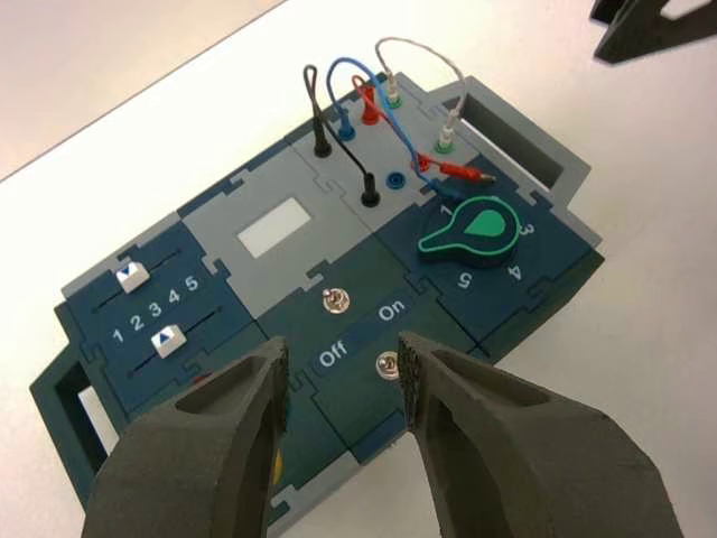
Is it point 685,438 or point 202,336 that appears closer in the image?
point 202,336

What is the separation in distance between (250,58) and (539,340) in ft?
1.32

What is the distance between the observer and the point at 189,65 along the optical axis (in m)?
0.52

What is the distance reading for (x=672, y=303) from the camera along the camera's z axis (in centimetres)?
38.9

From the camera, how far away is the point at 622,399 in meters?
0.36

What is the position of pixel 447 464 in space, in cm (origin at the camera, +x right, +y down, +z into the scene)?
(2.0, 4.5, 11.4)

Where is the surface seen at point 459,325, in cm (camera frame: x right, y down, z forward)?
(6.1, 3.5, 30.6)

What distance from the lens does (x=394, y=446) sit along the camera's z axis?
35.0 cm

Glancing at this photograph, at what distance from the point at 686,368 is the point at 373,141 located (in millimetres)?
279

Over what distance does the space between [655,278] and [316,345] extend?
0.905 feet

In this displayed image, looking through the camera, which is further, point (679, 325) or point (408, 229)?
point (679, 325)

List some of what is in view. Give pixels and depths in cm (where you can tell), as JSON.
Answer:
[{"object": "black wire", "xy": [320, 113]}, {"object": "blue wire", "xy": [407, 141]}, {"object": "empty blue socket", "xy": [396, 178], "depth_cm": 34.7}, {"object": "loose plug", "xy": [461, 172], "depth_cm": 32.9}, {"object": "green knob", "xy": [465, 230], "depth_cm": 30.7}, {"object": "white wire", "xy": [461, 83]}]

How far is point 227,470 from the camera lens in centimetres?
7.1

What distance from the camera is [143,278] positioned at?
320mm

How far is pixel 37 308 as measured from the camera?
41.2cm

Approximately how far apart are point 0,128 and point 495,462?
574mm

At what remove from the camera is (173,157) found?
47.2 centimetres
